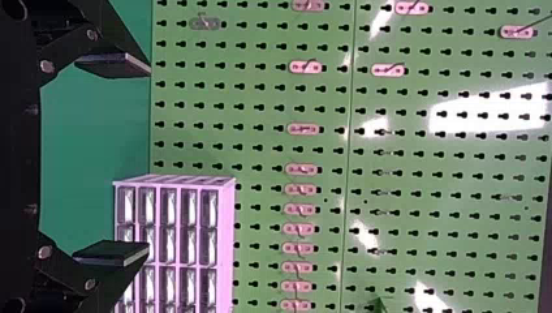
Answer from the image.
The image puts the spot at pixel x=61, y=124 at a depth of 42.4 centimetres.
From the lens, the spot at pixel x=479, y=253 is about 70.3 centimetres away.
Of the spot at pixel x=192, y=142 and the spot at pixel x=68, y=91, the one farther from the camera is the spot at pixel x=192, y=142.
